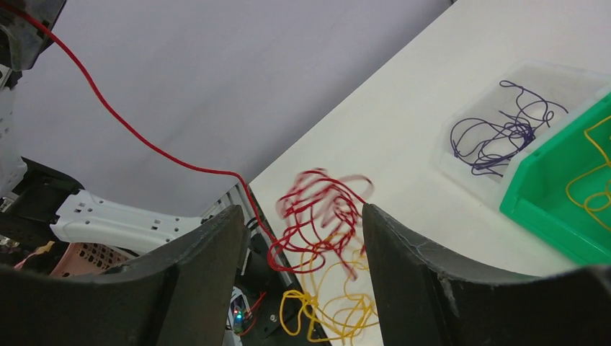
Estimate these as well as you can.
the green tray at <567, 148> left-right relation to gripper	right
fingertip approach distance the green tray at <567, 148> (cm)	14.8
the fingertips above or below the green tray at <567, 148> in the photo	below
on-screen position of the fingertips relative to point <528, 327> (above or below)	above
